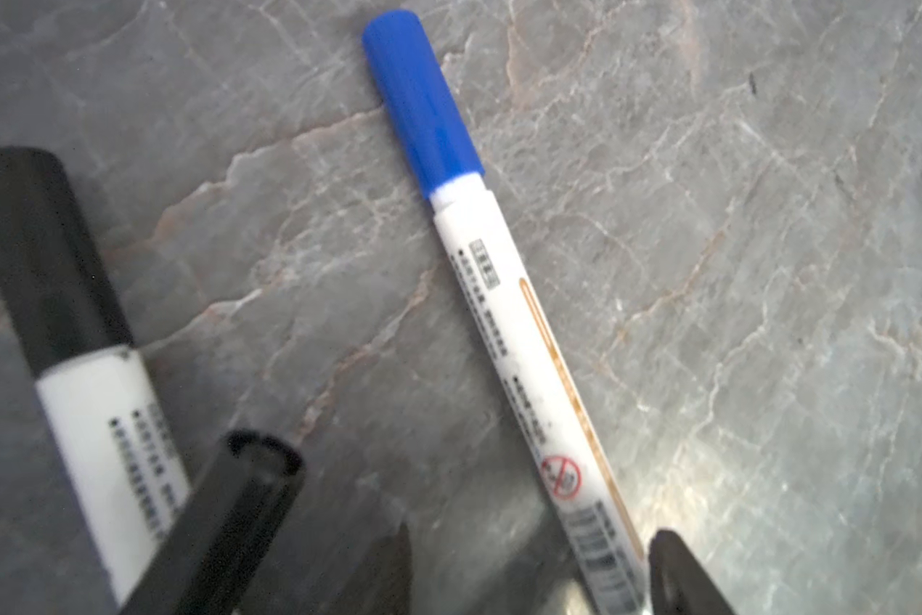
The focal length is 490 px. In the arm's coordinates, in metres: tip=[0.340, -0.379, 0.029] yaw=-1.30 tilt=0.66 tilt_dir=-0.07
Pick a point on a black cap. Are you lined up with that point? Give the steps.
Black cap: pixel (33, 234)
Spot straight below the gripper: (501, 548)
Error right in the image: about -0.082 m
Error up in the image: about 0.056 m
Image right, in the arm's axes = (cos(yaw), sin(yaw)) = (cos(-1.30), sin(-1.30)) = (0.267, -0.964)
Image up, in the arm's axes = (-sin(yaw), cos(yaw)) = (0.964, 0.267)
Move = error right * image right + error up * image up = -0.082 * (0.267, -0.964) + 0.056 * (0.964, 0.267) = (0.032, 0.094) m
Goal = tip + move = (0.340, -0.379) + (0.032, 0.094) = (0.372, -0.285) m
Length of the move = sqrt(0.032^2 + 0.094^2) = 0.099 m
Lined up (within 0.02 m)? 0.099 >= 0.02, so no
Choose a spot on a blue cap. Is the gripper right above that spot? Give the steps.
Blue cap: pixel (420, 104)
Spot straight below the gripper: (501, 548)
Error right in the image: about -0.020 m
Error up in the image: about 0.084 m
Image right, in the arm's axes = (cos(yaw), sin(yaw)) = (cos(-1.30), sin(-1.30)) = (0.267, -0.964)
Image up, in the arm's axes = (-sin(yaw), cos(yaw)) = (0.964, 0.267)
Move = error right * image right + error up * image up = -0.020 * (0.267, -0.964) + 0.084 * (0.964, 0.267) = (0.076, 0.042) m
Goal = tip + move = (0.340, -0.379) + (0.076, 0.042) = (0.416, -0.337) m
Length of the move = sqrt(0.076^2 + 0.042^2) = 0.087 m
Lined up (within 0.02 m)? 0.087 >= 0.02, so no
